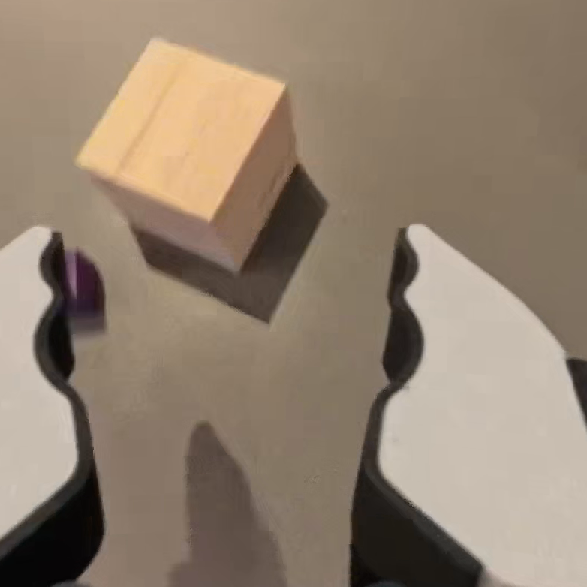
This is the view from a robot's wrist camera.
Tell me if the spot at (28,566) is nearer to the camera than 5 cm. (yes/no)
no
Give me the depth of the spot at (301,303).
21.7 cm
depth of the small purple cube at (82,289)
20.9 cm
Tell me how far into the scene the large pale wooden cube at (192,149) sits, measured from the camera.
18.2 cm
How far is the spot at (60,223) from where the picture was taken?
23.3 cm
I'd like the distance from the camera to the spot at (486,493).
7.3 cm
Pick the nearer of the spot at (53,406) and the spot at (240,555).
the spot at (53,406)
